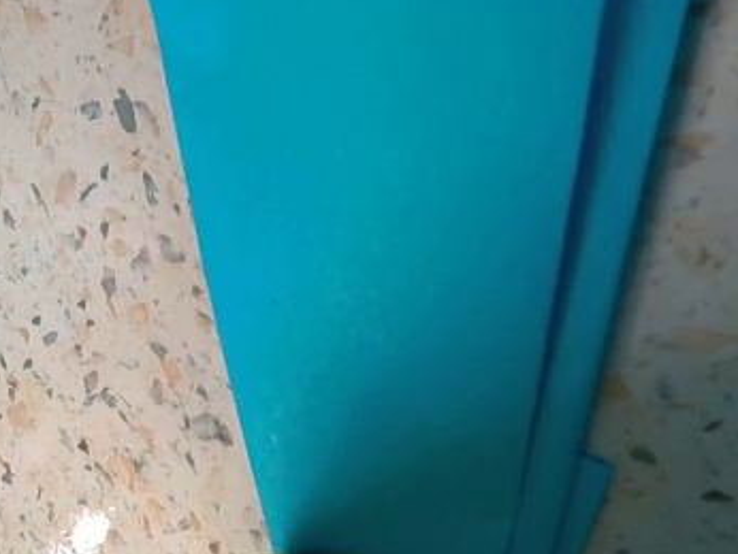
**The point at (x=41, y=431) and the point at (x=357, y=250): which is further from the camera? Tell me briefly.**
The point at (x=41, y=431) is more distant.

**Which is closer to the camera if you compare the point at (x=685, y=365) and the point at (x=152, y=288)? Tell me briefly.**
The point at (x=685, y=365) is closer to the camera.

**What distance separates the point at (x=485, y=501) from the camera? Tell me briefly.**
I'd say 7.8 cm.

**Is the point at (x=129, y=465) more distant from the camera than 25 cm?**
no

